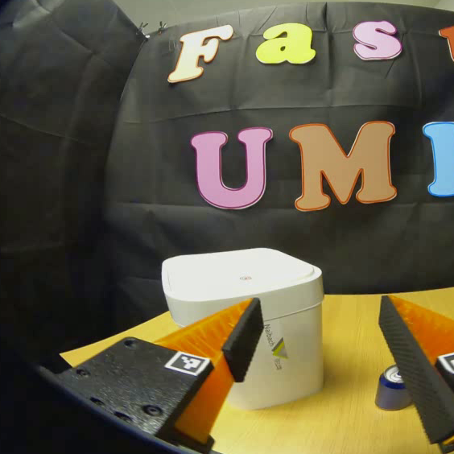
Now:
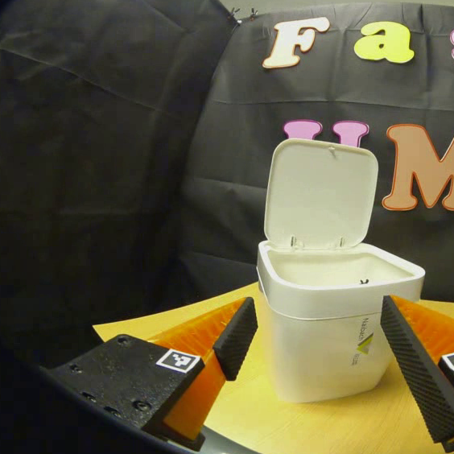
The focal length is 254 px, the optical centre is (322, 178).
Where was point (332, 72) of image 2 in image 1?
[234, 80]
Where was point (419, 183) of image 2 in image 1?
[329, 180]
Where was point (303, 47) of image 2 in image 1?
[207, 57]
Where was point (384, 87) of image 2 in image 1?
[286, 89]
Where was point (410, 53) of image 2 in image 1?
[311, 53]
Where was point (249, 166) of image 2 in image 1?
[162, 185]
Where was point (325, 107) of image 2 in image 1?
[229, 116]
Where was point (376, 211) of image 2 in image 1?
[291, 214]
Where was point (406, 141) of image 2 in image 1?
[310, 141]
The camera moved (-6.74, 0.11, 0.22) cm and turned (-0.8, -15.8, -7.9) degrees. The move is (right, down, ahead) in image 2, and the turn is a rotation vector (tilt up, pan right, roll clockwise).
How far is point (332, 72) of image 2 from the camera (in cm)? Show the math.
Same point in image 1: (234, 80)
Lens distortion: too large to triangulate
Depth ≈ 86.8 cm
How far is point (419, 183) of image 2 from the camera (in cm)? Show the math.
Same point in image 1: (329, 180)
Lens distortion: too large to triangulate
Depth ≈ 75.7 cm
